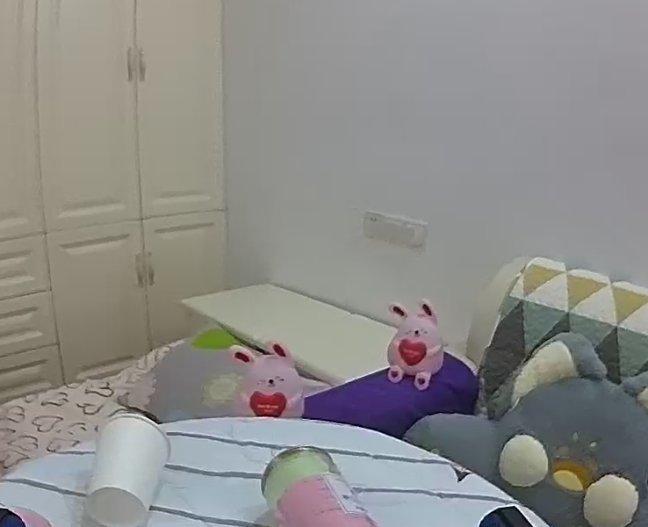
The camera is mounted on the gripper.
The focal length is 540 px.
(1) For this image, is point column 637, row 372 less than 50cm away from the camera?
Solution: No.
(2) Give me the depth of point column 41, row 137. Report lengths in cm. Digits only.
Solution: 175.1
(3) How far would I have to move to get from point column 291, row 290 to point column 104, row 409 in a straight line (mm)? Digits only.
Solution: 866
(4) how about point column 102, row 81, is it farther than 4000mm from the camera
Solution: No.
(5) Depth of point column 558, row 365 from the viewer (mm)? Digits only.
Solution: 914
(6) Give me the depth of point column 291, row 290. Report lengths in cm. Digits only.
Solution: 204.7
